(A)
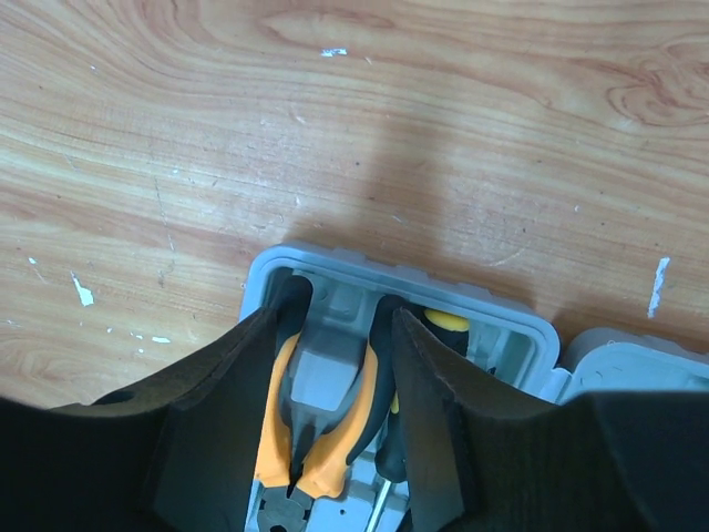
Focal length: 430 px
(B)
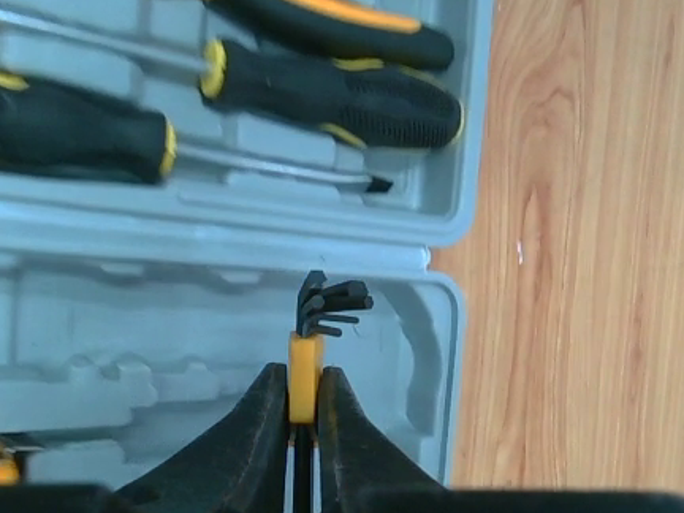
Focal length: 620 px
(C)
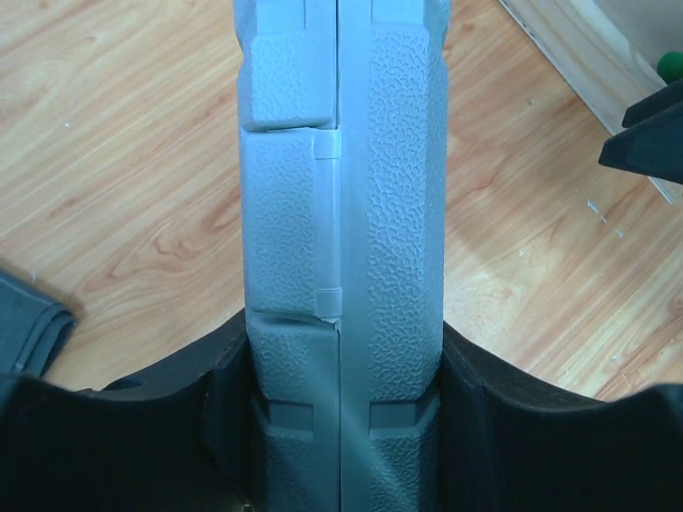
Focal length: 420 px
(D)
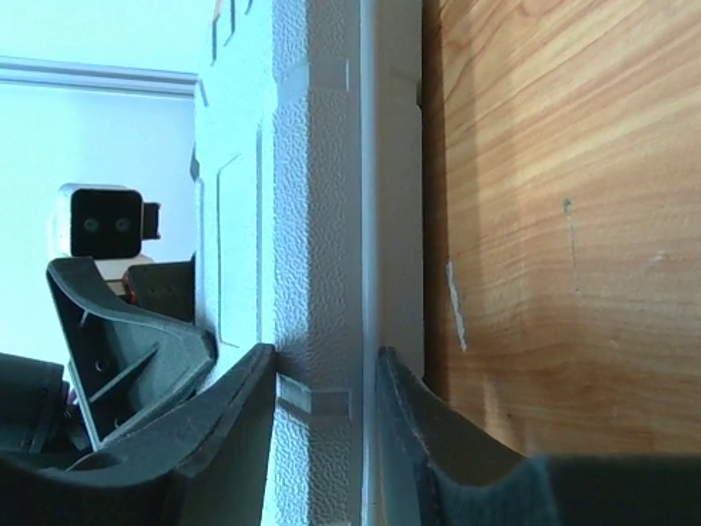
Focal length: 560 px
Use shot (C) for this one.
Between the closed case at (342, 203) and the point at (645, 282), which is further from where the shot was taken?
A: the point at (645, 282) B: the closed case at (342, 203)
A

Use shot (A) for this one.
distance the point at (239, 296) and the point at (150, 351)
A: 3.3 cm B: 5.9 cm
B

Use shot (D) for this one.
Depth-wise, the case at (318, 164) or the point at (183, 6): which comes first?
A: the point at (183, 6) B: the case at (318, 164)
B

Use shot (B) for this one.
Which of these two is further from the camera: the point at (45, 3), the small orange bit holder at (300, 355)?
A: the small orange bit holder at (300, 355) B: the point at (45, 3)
B

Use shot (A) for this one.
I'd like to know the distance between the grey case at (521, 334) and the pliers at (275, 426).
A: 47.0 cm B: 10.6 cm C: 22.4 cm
B

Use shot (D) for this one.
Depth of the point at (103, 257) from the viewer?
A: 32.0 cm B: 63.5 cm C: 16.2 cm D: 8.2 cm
A

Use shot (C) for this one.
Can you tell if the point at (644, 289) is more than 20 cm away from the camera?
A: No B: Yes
B

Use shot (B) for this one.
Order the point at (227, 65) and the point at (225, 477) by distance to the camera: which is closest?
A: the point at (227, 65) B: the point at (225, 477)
B

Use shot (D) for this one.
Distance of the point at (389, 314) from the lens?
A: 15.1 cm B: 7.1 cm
A

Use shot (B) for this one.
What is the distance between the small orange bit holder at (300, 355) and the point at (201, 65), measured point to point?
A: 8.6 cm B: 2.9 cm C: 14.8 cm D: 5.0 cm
A

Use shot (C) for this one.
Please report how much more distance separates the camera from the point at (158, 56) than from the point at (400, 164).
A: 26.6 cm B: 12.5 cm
A

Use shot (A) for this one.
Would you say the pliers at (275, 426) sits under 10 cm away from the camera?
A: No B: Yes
A

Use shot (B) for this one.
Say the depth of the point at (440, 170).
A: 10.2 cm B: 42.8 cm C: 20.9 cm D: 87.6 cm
C

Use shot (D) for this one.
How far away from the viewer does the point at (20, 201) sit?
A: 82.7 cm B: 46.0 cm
A

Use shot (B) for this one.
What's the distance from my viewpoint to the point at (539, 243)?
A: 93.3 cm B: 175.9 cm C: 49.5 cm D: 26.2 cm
D

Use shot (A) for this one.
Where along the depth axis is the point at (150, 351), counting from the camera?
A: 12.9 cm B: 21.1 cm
B

